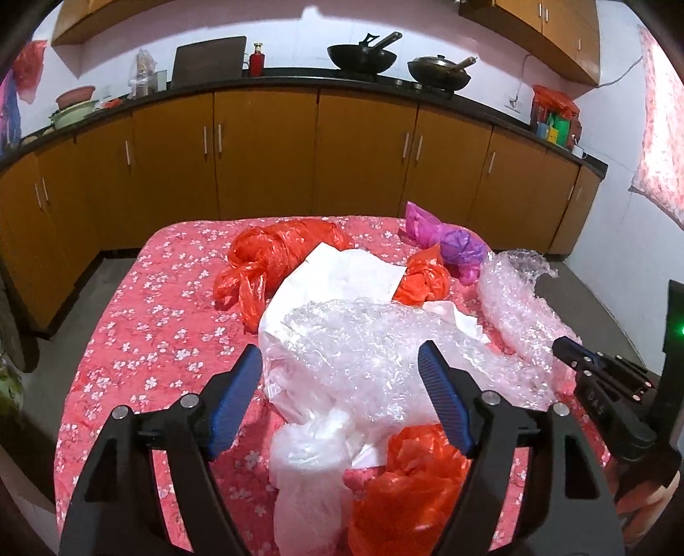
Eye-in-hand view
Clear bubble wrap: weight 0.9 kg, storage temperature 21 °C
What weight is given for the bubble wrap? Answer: 0.9 kg
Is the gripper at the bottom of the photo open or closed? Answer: The gripper is open.
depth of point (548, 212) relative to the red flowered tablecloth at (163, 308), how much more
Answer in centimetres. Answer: Around 96.9 cm.
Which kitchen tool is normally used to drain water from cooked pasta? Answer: A colander
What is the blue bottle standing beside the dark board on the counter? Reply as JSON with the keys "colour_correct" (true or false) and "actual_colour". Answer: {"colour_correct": false, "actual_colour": "red"}
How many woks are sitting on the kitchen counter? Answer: Two woks
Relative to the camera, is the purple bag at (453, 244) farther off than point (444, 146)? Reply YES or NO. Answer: NO.
